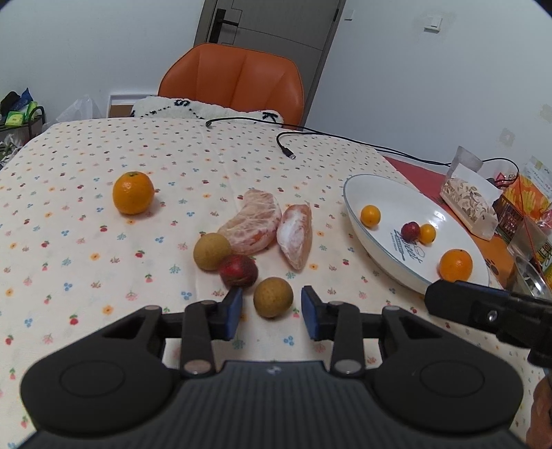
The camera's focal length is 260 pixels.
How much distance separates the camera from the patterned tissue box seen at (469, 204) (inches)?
15.9 in

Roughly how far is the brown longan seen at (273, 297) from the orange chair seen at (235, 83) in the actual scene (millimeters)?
825 mm

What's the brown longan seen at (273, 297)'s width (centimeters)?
2.6 cm

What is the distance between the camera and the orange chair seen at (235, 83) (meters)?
0.764 m

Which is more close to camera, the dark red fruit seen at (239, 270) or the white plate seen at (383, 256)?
The dark red fruit

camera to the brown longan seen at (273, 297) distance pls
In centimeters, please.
15.6 cm

